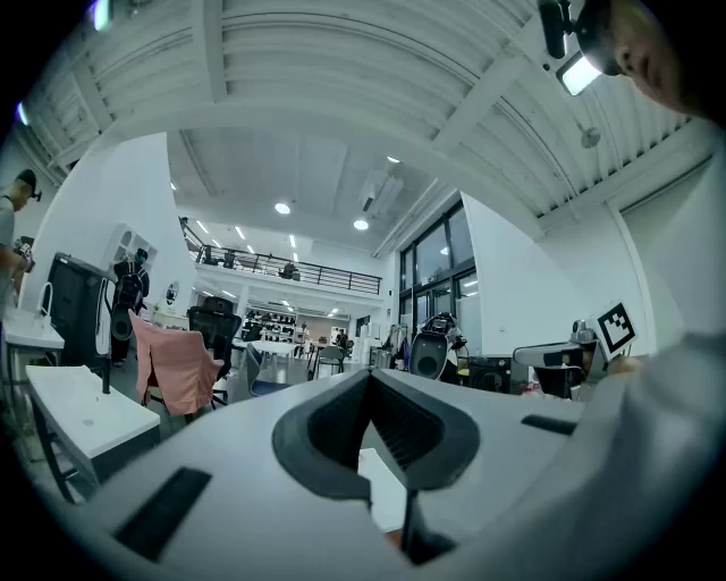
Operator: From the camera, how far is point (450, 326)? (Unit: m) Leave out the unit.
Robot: 1.52
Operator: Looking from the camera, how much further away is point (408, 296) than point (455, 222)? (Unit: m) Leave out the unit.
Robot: 1.58
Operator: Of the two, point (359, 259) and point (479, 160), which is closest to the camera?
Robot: point (479, 160)
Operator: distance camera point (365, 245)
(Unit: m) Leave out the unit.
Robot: 7.37
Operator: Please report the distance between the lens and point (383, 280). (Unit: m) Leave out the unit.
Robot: 6.93
